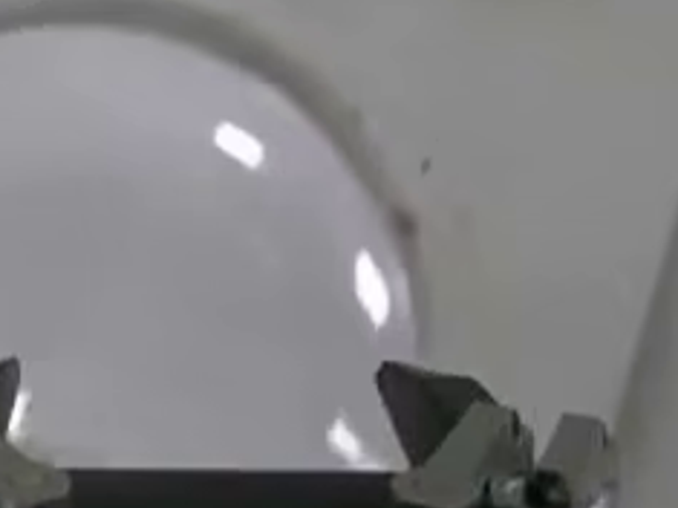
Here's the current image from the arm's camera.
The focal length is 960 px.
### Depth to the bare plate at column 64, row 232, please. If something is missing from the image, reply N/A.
Roughly 41.2cm

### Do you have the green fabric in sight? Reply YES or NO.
NO

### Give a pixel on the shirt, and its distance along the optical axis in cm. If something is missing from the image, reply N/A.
N/A

